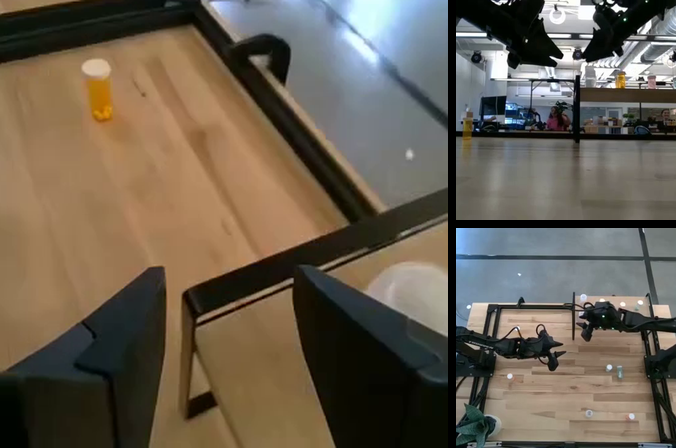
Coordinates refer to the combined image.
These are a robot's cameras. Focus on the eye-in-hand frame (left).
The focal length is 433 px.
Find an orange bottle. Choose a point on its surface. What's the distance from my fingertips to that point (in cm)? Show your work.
Where the fingertips would meet: pixel (238, 282), depth ≈ 10.9 cm
Orange bottle: pixel (98, 89), depth ≈ 42.5 cm
Ahead = object depth − fingertip depth = 42.5 − 10.9 = 31.6 cm
Right of the fingertips ≈ -10.7 cm
Down from the fingertips ≈ -13.6 cm
Straight-line distance = √(ahead² + right² + down²) = √(31.6² + (-10.7)² + (-13.6)²) = 36.0 cm
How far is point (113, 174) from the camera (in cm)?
41.3
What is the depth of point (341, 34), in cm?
213.7
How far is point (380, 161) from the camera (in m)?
1.633
